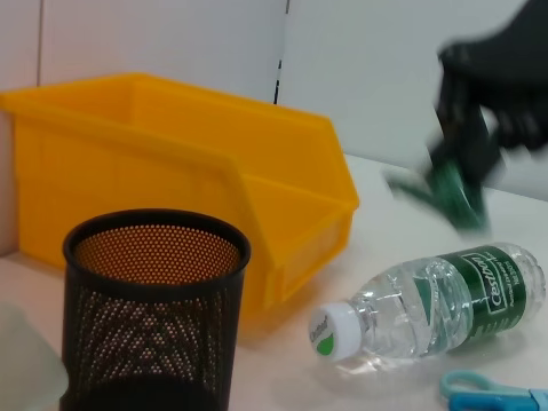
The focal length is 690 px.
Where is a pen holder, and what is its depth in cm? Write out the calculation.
Location: (155, 309)
Endpoints: (64, 309), (238, 312)
Apparent size = sqrt((238 - 64)^2 + (312 - 309)^2) = 174 px
Actual size ≈ 7.5 cm
Depth = focal length * actual size / apparent size = 690 * 7.5 / 174 = 29.7 cm
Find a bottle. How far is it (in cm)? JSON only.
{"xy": [429, 301], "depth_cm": 42.8}
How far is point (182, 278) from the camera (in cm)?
36.6
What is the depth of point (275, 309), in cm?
48.3
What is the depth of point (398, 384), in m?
0.421
